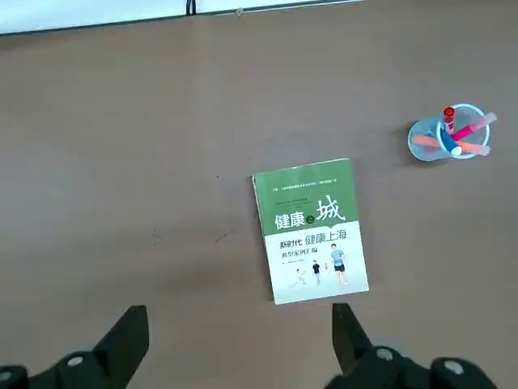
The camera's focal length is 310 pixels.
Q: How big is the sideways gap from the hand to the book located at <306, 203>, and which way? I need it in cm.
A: Right: 8.9 centimetres
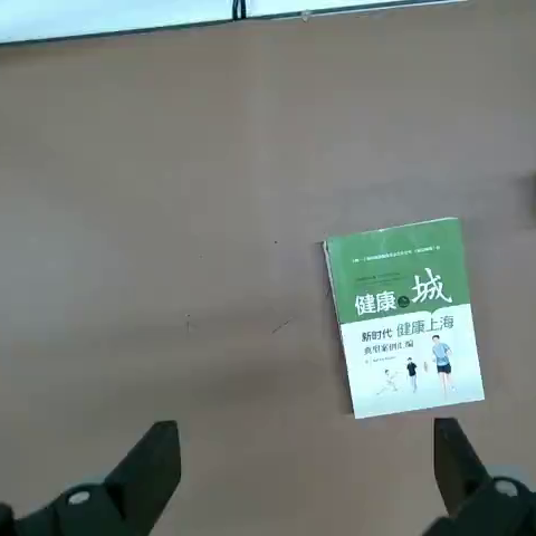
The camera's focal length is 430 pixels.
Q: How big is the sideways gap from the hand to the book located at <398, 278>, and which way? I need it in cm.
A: Right: 8.9 centimetres
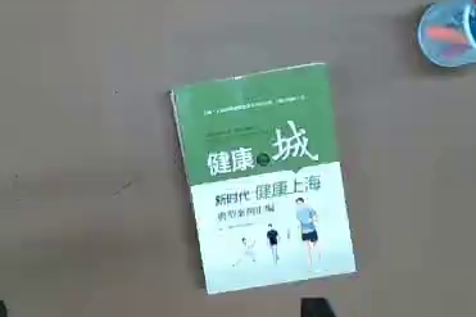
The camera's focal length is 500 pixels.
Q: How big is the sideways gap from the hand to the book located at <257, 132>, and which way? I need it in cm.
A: Right: 8.6 centimetres
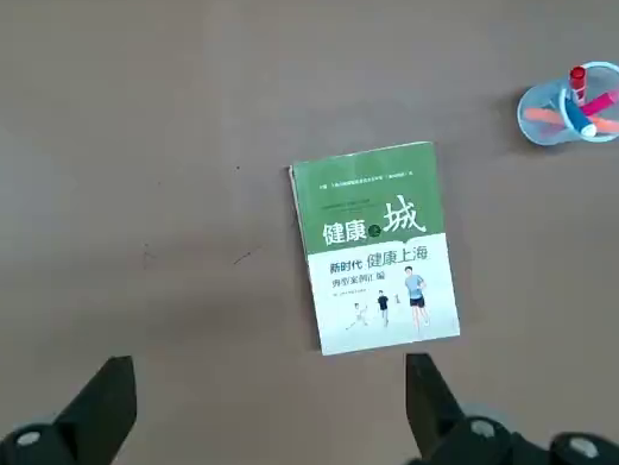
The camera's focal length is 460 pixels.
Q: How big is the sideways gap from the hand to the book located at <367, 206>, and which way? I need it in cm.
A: Right: 8.9 centimetres
